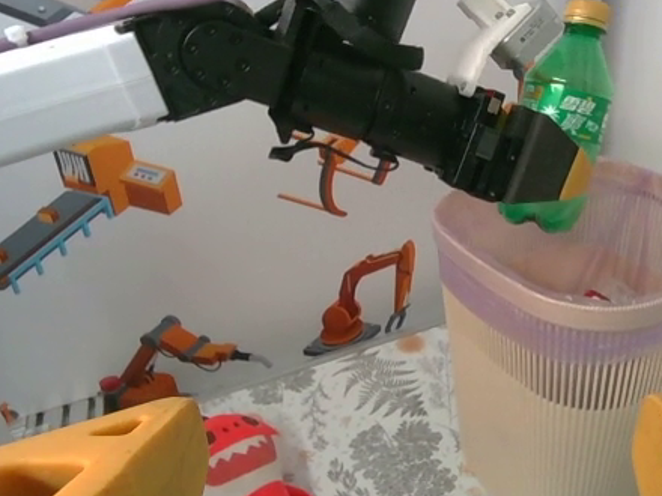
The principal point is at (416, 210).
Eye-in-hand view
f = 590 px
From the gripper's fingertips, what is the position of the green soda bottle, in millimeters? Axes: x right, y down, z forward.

(103, -112, 297)

